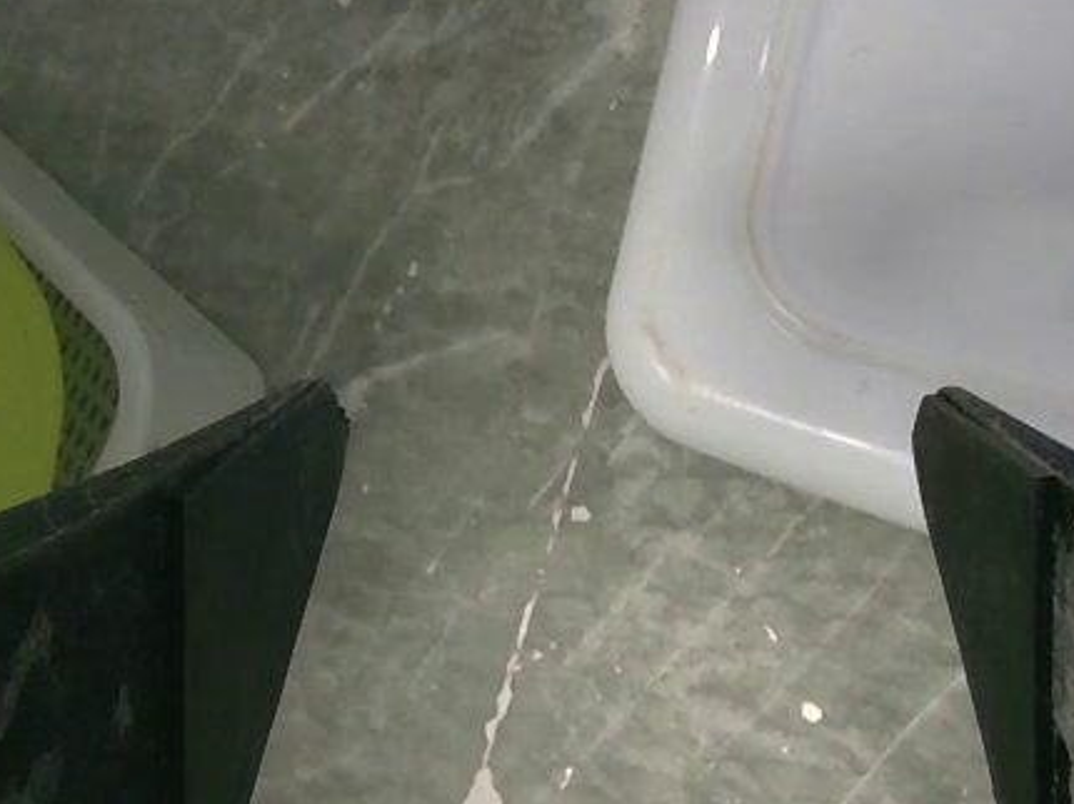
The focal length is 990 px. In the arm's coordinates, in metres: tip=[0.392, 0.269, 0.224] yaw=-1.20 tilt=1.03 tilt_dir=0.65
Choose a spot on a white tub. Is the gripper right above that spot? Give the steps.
White tub: at (1047, 68)
Spot straight below the gripper: (780, 387)
Offset right in the image ≈ 0.056 m
Offset up in the image ≈ 0.064 m
Image right, in the arm's axes = (cos(yaw), sin(yaw)) = (cos(-1.20), sin(-1.20)) = (0.362, -0.932)
Image up, in the arm's axes = (-sin(yaw), cos(yaw)) = (0.932, 0.362)
Move = offset right · image right + offset up · image up = 0.056 · (0.362, -0.932) + 0.064 · (0.932, 0.362) = (0.080, -0.029) m
Target = tip + move = (0.392, 0.269) + (0.080, -0.029) = (0.472, 0.240) m
Length of the move = √(0.080² + (-0.029)²) = 0.085 m
Lined up (within 0.02 m)? 0.085 ≥ 0.02, so no
